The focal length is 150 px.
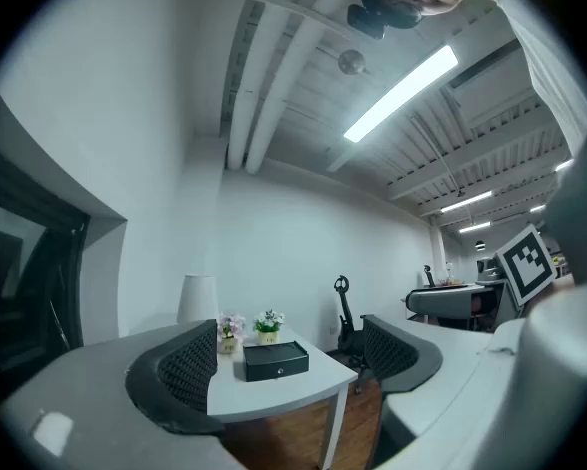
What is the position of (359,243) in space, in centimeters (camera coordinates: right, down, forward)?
(103.8, 13.0, 226.3)

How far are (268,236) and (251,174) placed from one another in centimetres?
80.9

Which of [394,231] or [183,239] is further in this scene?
[394,231]

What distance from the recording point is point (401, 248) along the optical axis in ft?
9.32

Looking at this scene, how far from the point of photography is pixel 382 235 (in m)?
2.60

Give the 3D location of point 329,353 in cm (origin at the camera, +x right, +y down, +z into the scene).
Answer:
(47.7, 153.2, 161.7)

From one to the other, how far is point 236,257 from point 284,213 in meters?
0.77

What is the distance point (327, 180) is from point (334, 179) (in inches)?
4.32

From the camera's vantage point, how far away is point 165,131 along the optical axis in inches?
27.42

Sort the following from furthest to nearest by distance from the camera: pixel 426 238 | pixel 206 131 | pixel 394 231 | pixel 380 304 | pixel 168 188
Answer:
pixel 426 238
pixel 394 231
pixel 380 304
pixel 206 131
pixel 168 188

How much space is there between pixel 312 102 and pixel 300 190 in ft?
3.58

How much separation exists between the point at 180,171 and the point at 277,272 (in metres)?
1.43

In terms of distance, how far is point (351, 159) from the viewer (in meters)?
2.26

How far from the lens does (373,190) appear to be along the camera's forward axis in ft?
8.82

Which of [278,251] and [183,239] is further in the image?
[278,251]

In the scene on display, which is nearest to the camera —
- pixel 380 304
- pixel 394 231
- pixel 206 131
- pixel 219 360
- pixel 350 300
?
pixel 219 360

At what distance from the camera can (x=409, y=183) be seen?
8.237 feet

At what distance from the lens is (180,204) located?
1139mm

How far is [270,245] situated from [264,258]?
0.16 meters

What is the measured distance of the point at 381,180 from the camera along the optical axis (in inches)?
109.46

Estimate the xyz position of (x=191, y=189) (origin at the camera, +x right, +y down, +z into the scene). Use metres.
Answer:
(-0.945, -0.432, 1.210)

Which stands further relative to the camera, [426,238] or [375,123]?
[426,238]

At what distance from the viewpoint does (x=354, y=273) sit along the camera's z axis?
2.09 m
